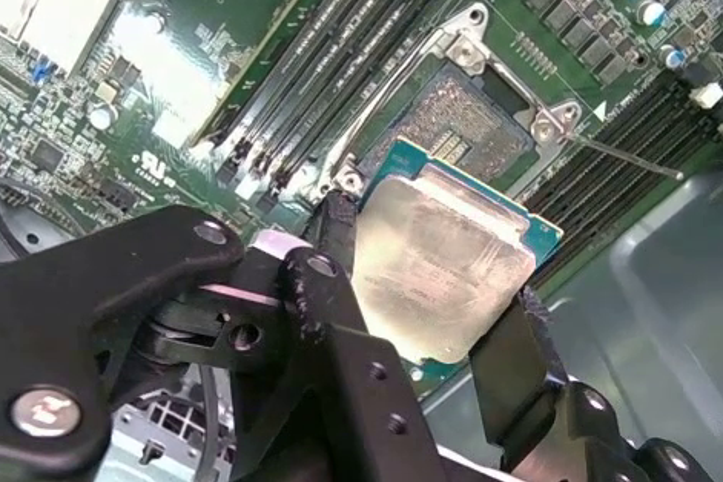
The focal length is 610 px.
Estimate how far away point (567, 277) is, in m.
0.297
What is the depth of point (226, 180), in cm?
25.7
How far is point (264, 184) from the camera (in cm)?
26.9
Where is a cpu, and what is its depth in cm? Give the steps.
Location: (442, 260)
Edges: (356, 219), (507, 307)
Size in pixels = sqrt((507 - 356)^2 + (307 - 219)^2) = 175 px
Physical size: about 4.3 cm
Distance = focal length * physical size / size in pixels = 610 * 4.3 / 175 = 15.0 cm
